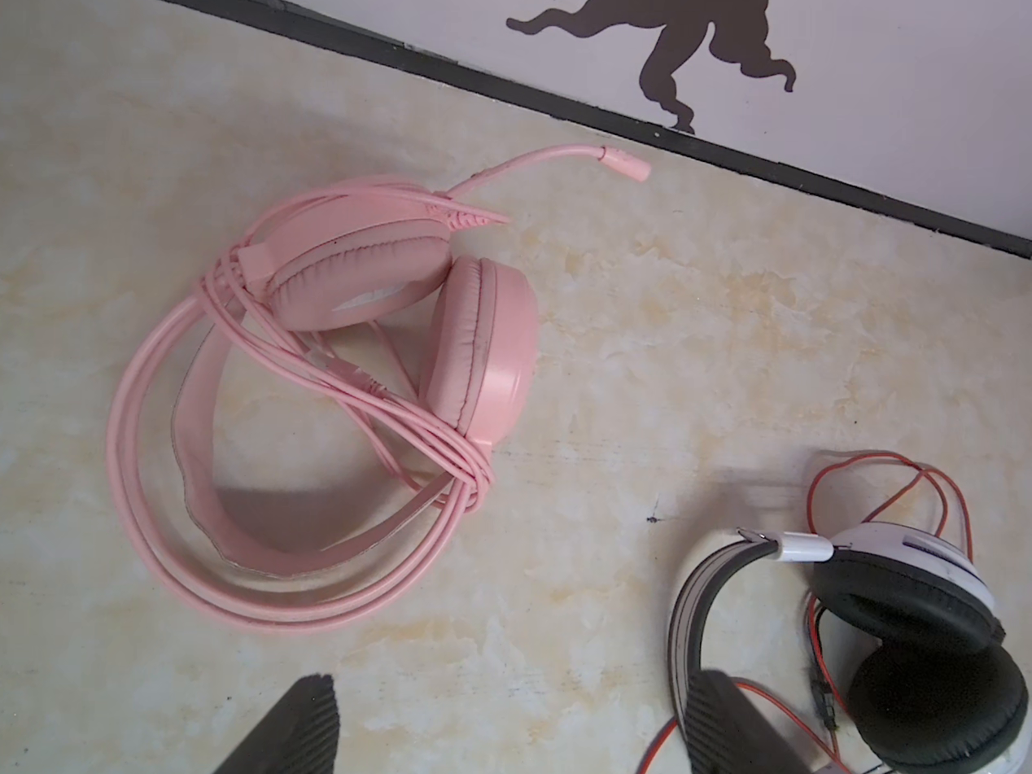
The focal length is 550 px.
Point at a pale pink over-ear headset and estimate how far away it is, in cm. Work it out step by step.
Position in the image: (343, 252)
Edges: (204, 275), (509, 430)
Size in pixels = √((509 - 204)² + (430 - 275)²) = 342 px
Real size ≈ 16.4 cm
Depth = focal length × real size / size in pixels = 550 × 16.4 / 342 = 26.4 cm
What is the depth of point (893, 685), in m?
0.37
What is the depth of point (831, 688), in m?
0.39
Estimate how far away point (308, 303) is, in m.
0.26
